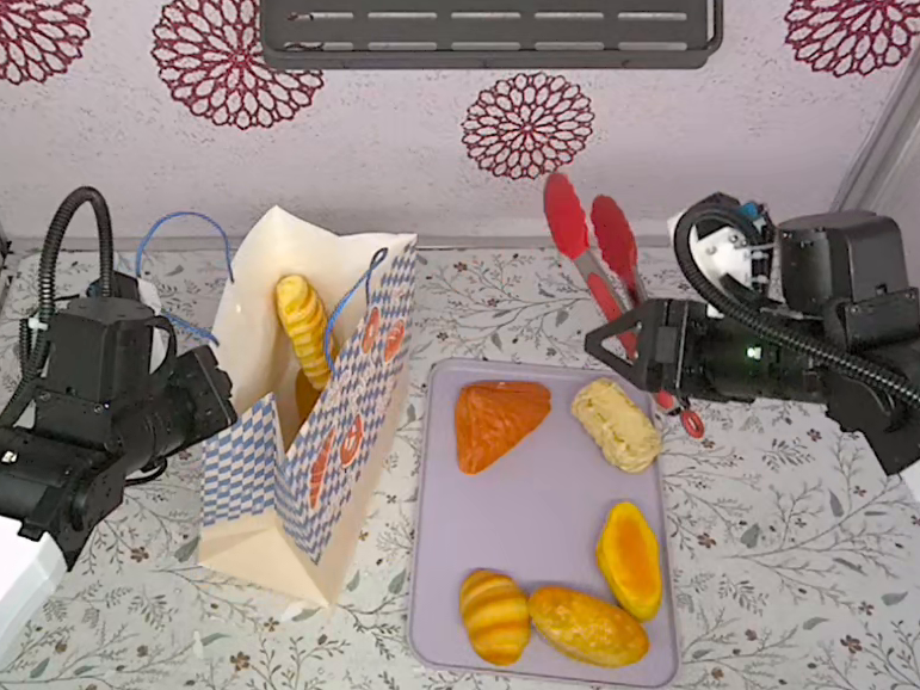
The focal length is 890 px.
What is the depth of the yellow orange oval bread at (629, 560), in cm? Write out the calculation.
Physical span ≈ 12.0 cm
Opposite edges: (623, 502), (635, 617)
Span in pixels = √((635 - 623)² + (617 - 502)²) = 116 px
Distance from the camera = focal length · physical span / span in pixels = 890 · 12.0 / 116 = 92.1 cm
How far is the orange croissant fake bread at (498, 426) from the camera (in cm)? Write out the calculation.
Physical span ≈ 9.8 cm
Opposite edges: (455, 426), (542, 426)
Span in pixels = 542 - 455 = 87 px
Distance from the camera = focal length · physical span / span in pixels = 890 · 9.8 / 87 = 100.3 cm
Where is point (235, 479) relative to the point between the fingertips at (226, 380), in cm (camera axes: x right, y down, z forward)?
0.6, 8.9, 1.5
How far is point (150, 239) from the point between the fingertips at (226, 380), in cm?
13.7
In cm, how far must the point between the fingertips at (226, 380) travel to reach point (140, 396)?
18.7
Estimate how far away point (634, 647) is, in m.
0.836
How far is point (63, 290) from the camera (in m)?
1.189
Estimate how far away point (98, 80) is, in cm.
108.1
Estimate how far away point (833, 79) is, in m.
1.086
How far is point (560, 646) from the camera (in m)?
0.855
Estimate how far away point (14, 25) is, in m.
1.025
